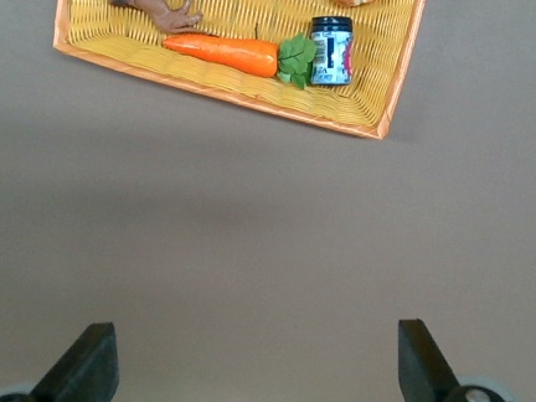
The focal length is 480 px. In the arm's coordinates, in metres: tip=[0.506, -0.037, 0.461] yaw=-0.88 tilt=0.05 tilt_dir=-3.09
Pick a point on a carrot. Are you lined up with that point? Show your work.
Carrot: at (253, 57)
Spot straight below the gripper: (290, 143)
Error right in the picture ≈ -0.041 m
Error up in the picture ≈ 0.106 m
Picture right, in the arm's axes = (cos(yaw), sin(yaw)) = (cos(-0.88), sin(-0.88)) = (0.637, -0.771)
Picture up, in the arm's axes = (-sin(yaw), cos(yaw)) = (0.771, 0.637)
Move = error right × picture right + error up × picture up = -0.041 × (0.637, -0.771) + 0.106 × (0.771, 0.637) = (0.056, 0.099) m
Target = tip + move = (0.506, -0.037) + (0.056, 0.099) = (0.562, 0.062) m
Length of the move = √(0.056² + 0.099²) = 0.114 m
Lined up (within 0.02 m)? 0.114 ≥ 0.02, so no
